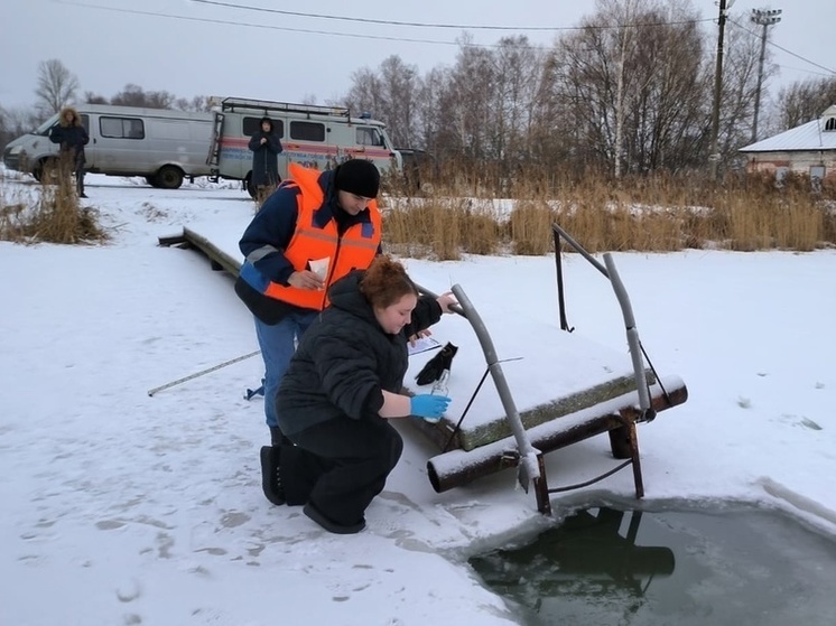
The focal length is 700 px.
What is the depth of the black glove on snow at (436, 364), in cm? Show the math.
Opposite edges: (418, 385), (458, 347)
Actual size ≈ 27.3 cm
Size in pixels = √((458 - 418)² + (385 - 347)²) = 55 px
Distance = focal length × actual size / size in pixels = 700 × 27.3 / 55 = 347.5 cm
